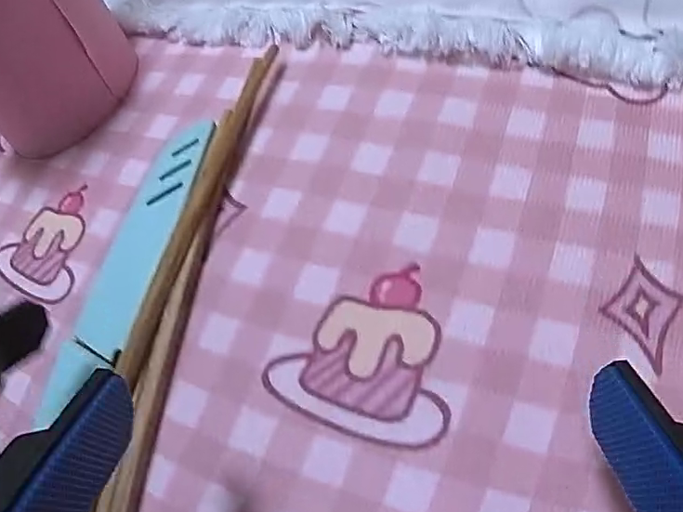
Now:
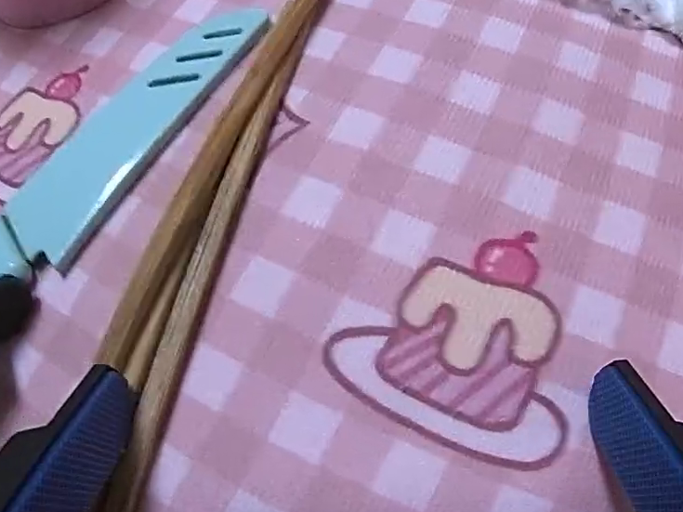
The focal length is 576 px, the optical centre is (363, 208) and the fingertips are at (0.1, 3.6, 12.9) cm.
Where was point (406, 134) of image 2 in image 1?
[317, 203]
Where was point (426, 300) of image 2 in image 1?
[334, 328]
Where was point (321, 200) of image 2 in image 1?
[257, 264]
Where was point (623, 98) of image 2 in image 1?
[497, 136]
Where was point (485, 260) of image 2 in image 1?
[378, 291]
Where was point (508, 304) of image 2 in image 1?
[397, 322]
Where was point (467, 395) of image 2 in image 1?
[367, 396]
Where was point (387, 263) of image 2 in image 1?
[305, 305]
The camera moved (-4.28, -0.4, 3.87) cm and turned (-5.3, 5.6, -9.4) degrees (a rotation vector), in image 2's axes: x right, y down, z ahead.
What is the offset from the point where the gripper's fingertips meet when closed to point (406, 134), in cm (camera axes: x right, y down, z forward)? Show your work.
Same point in image 1: (317, 203)
Lens distortion: small
Corrected for the turn = (317, 203) rotated by (5.3, -5.6, 9.4) degrees = (265, 137)
Shift in x = 265 − 406 = -141 px
Pixels from centre = 265 − 363 = -98 px
Depth = (focal length × move right − pixels from centre × move ahead) ÷ shift = (576 × (-4.28) − (-98) × 3.87) ÷ (-141) = (-2465.28 − (-379.26)) ÷ (-141) = -2086.02 ÷ (-141) = 14.8 cm
Right of the camera = (x − centre x) × depth ÷ focal length = (406 − 363) × 14.8 ÷ 576 = 1.1 cm
Down from the camera = (y − centre y) × depth ÷ focal length = (134 − 208) × 14.8 ÷ 576 = -1.9 cm
From the fingertips = (right, down, depth) − fingertips = (1.1, -1.9, 14.8) − (0.1, 3.6, 12.9) = (1.0, -5.5, 1.9) cm
Would closing now pinch that exact spot? no
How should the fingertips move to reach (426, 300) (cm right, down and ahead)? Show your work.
Same point in image 1: (334, 328)
Lens distortion: small
Corrected for the turn = (334, 328) rotated by (5.3, -5.6, 9.4) degrees = (263, 264)
Shift in x = 263 − 426 = -163 px
Pixels from centre = 263 − 363 = -100 px
Depth = (focal length × move right − pixels from centre × move ahead) ÷ shift = (576 × (-4.28) − (-100) × 3.87) ÷ (-163) = (-2465.28 − (-387)) ÷ (-163) = -2078.28 ÷ (-163) = 12.8 cm
Right of the camera = (x − centre x) × depth ÷ focal length = (426 − 363) × 12.8 ÷ 576 = 1.4 cm
Down from the camera = (y − centre y) × depth ÷ focal length = (300 − 208) × 12.8 ÷ 576 = 2.0 cm
From the fingertips = (right, down, depth) − fingertips = (1.4, 2.0, 12.8) − (0.1, 3.6, 12.9) = (1.3, -1.6, -0.1) cm
Would closing now pinch that exact spot? maybe
